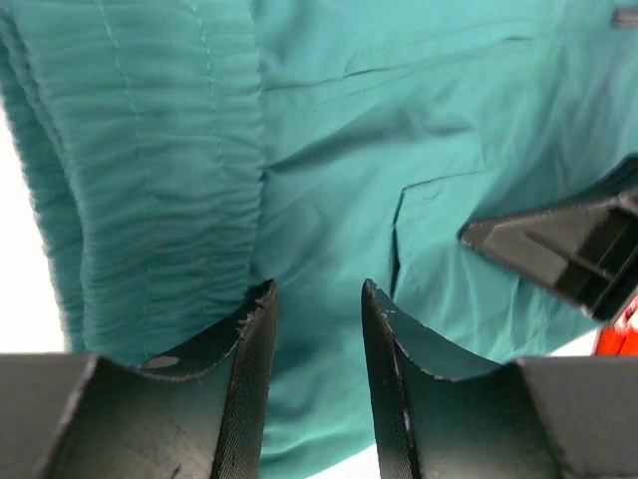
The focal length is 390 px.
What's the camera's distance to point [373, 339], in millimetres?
Maybe 117 millimetres.
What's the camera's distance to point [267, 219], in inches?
Roughly 6.0 inches.
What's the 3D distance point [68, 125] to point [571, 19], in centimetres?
About 28.3 centimetres.
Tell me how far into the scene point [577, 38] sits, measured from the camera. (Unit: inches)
Depth: 9.8 inches.
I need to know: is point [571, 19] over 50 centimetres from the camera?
No
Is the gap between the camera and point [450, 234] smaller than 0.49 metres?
Yes
